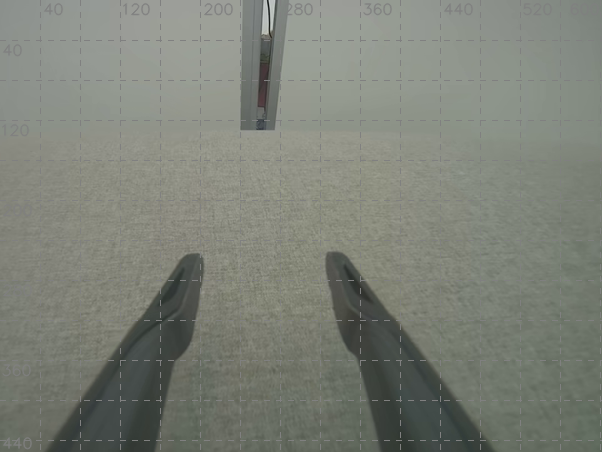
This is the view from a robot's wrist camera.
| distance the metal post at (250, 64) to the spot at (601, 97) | 0.76 m |
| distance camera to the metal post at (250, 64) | 0.52 m |
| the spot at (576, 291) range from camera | 0.17 m |
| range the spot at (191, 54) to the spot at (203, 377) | 0.53 m |
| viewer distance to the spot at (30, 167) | 0.20 m |
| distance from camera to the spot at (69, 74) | 0.45 m |
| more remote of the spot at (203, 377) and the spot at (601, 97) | the spot at (601, 97) |
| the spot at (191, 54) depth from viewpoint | 0.49 m |
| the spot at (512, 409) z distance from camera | 0.12 m |
